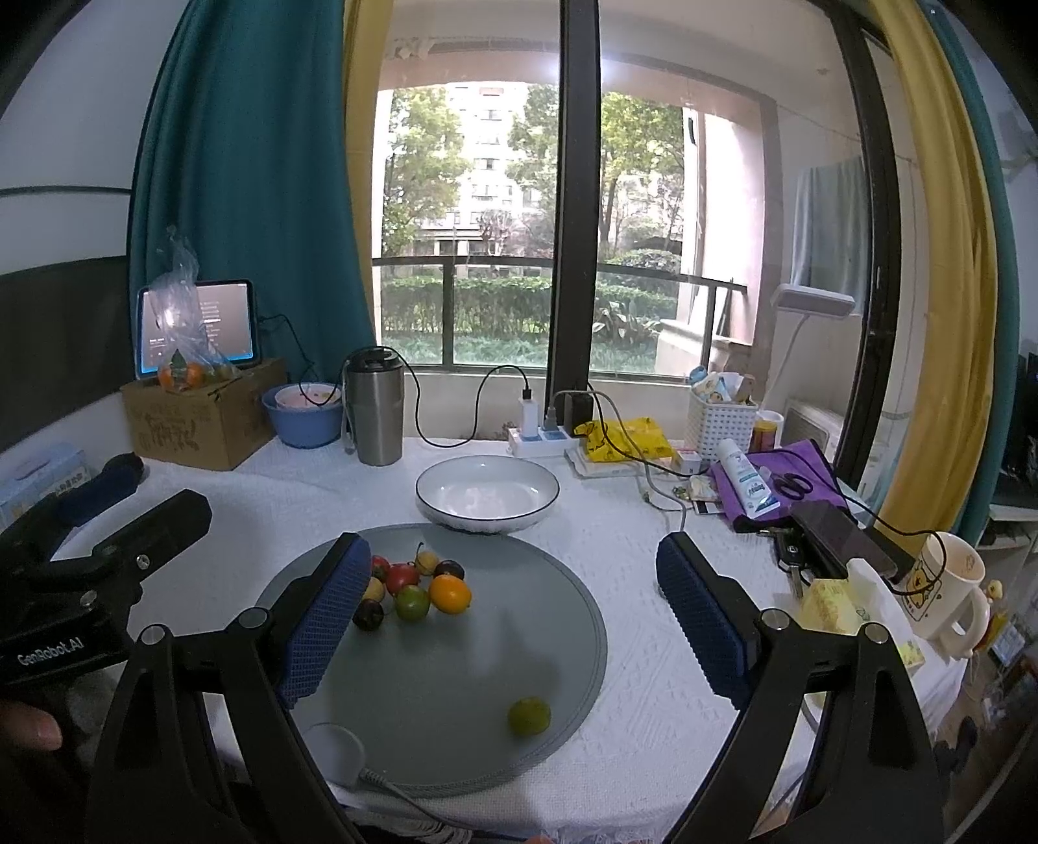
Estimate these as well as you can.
What's bigger in reality, the lone green fruit @ (529, 716) or the steel tumbler? the steel tumbler
Seen from the wrist camera, is moving the empty white bowl @ (487, 494) toward the cardboard box @ (202, 416) a move to the right or to the left? left
Please say which way the blue basin @ (307, 415) must be moved horizontally for it to be centred in this photo. right
With the blue basin @ (307, 415) as the reference, is the lone green fruit @ (529, 716) to its left or right in the image? right
Hey, the place where the steel tumbler @ (375, 409) is: how would the lone green fruit @ (529, 716) have to move to get there, in the camera's left/right, up/down and forward/back? left by 210 millimeters / up by 207 millimeters / forward by 351 millimeters
